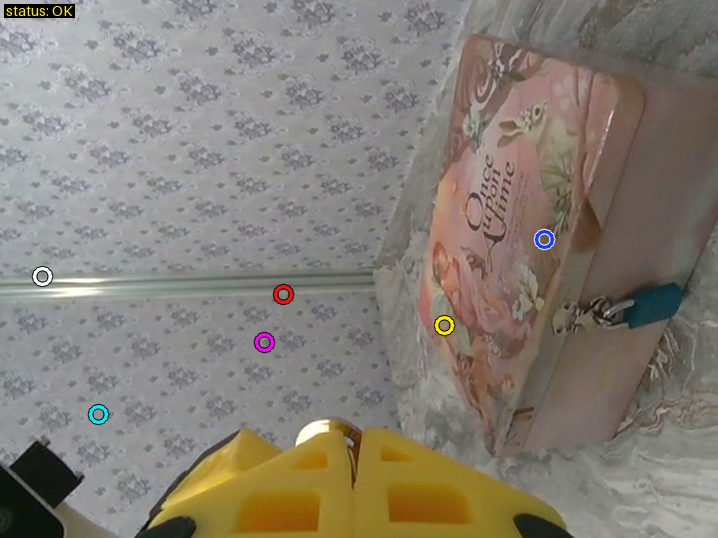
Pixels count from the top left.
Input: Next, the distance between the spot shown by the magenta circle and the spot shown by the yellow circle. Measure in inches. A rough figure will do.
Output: 23 inches
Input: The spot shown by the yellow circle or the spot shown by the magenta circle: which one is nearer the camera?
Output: the spot shown by the yellow circle
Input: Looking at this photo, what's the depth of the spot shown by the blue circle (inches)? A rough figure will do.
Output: 11 inches
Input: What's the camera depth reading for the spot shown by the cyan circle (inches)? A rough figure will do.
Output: 32 inches
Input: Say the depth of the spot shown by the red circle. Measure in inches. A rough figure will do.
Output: 40 inches
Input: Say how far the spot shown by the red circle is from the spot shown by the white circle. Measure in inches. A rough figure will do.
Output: 17 inches
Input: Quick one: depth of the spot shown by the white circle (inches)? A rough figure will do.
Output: 36 inches
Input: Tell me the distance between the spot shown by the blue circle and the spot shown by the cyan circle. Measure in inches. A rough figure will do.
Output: 31 inches
